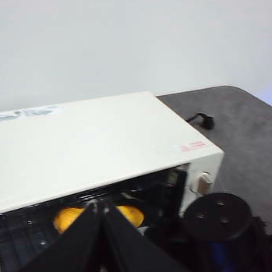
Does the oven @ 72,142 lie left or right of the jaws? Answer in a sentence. Aligning the TCP with the oven @ 72,142 requires a shift to the left.
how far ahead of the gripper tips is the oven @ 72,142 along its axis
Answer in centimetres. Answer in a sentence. Moving straight along its axis, the tool tip reaches the level of the oven @ 72,142 after 34.5 cm.
